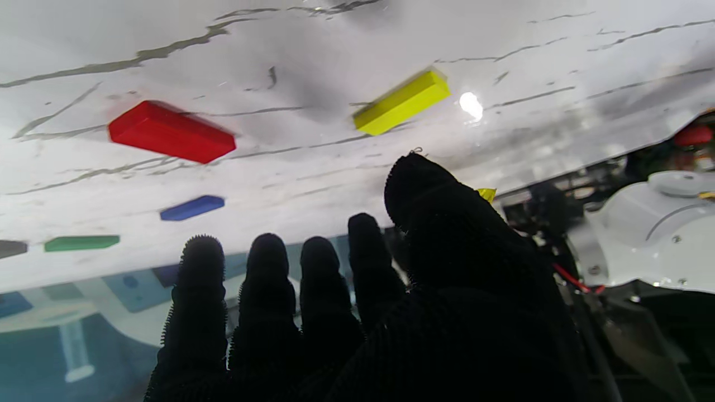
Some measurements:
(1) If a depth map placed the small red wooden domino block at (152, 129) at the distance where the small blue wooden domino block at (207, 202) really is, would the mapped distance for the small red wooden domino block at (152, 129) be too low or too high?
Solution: too high
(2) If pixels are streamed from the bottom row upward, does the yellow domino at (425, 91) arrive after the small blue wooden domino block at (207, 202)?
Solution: yes
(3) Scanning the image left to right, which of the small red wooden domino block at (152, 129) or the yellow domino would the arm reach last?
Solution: the yellow domino
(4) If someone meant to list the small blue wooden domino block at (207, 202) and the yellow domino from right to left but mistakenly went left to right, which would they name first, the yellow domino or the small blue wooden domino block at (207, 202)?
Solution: the small blue wooden domino block
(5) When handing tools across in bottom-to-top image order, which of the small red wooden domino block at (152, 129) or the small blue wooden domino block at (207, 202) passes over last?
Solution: the small red wooden domino block
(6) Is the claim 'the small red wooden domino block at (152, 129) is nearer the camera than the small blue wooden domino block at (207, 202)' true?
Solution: yes
